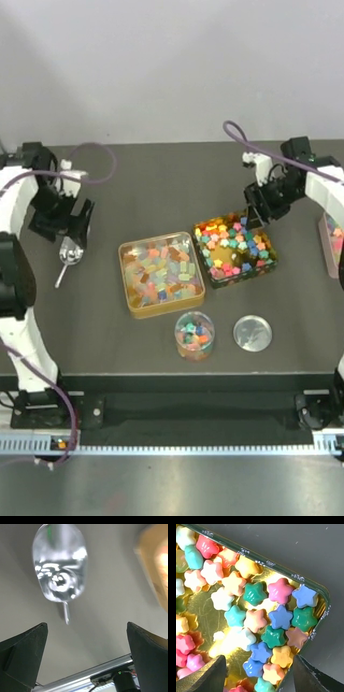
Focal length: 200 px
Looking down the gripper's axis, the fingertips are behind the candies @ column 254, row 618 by 55 millimetres.
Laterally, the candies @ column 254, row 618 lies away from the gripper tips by 6 millimetres left.
